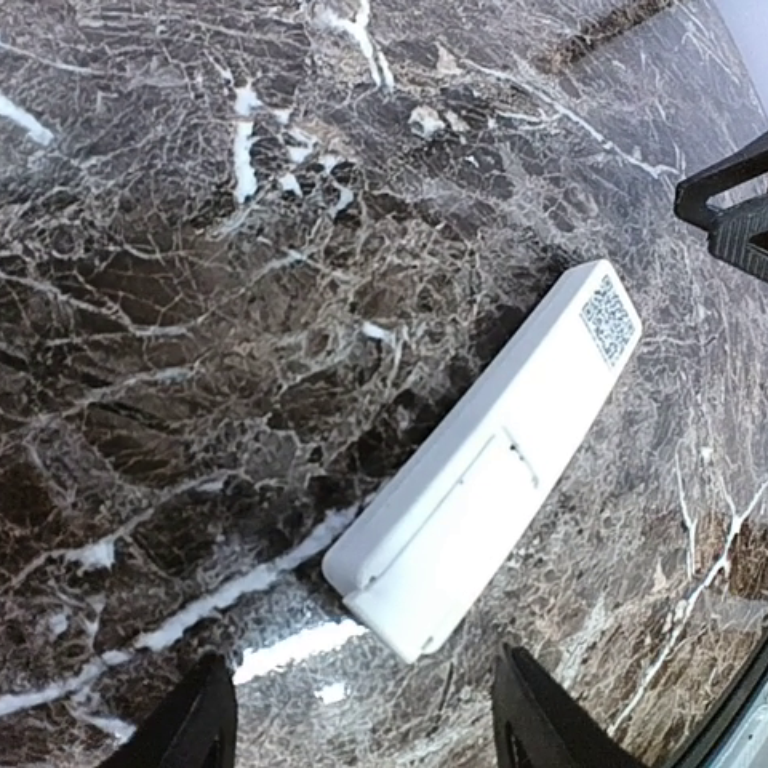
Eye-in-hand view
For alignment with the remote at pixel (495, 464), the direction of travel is right.
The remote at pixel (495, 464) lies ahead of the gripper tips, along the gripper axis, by 6 centimeters.
